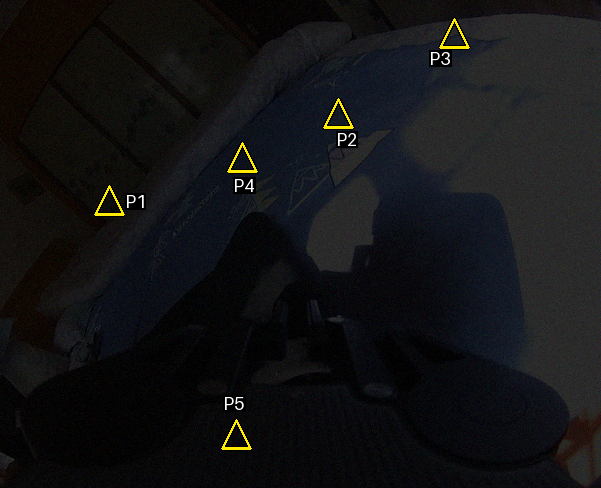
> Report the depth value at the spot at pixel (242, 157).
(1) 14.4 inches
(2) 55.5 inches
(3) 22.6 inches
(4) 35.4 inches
3
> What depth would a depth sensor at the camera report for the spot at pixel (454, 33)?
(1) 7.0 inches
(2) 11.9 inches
2
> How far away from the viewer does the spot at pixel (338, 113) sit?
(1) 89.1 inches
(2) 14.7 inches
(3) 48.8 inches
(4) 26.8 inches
2
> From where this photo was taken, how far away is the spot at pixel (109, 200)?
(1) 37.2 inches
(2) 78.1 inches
2
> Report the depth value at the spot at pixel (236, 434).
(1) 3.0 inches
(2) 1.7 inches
2
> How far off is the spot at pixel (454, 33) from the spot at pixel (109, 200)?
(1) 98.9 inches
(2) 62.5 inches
1
